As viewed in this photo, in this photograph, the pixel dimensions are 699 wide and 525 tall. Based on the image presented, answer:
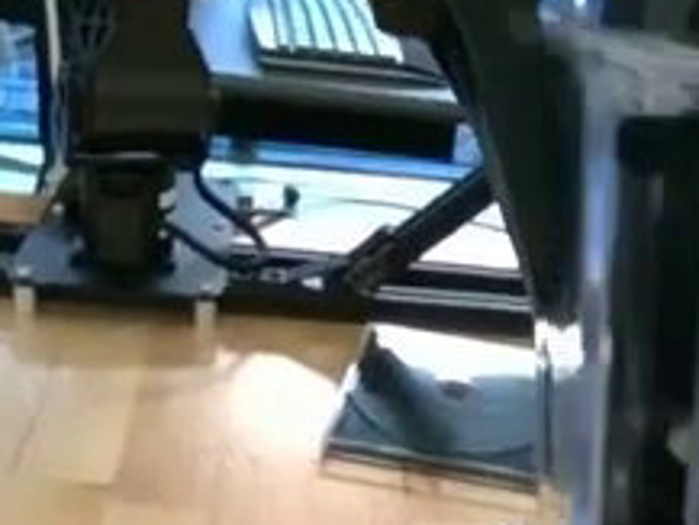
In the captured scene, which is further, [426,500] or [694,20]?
[426,500]

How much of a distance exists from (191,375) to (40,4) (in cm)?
46.9

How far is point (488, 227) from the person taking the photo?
0.822 metres

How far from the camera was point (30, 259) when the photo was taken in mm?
678

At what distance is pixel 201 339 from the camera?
25.72 inches

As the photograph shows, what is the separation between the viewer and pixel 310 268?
0.704 m

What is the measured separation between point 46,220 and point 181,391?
0.196m

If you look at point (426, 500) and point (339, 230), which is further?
point (339, 230)

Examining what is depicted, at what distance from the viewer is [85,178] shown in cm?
66.5

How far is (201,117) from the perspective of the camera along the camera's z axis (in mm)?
634

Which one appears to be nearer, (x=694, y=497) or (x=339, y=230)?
(x=694, y=497)

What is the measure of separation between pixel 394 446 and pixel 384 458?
11 mm

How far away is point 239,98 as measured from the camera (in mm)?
1009

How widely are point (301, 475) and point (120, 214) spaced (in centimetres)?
22.3

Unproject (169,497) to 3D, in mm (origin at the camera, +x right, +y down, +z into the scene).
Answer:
(-85, 113, 502)

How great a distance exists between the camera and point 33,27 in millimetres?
959

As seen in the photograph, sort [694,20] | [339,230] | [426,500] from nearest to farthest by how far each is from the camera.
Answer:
[694,20] → [426,500] → [339,230]

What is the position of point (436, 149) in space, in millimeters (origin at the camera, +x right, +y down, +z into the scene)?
(86, -106, 1018)

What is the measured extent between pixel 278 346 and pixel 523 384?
0.154 m

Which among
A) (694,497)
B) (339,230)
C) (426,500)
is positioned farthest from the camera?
(339,230)

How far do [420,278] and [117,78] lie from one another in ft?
0.792

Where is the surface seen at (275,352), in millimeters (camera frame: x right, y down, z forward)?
(-44, 57, 650)

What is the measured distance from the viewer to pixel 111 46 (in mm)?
603
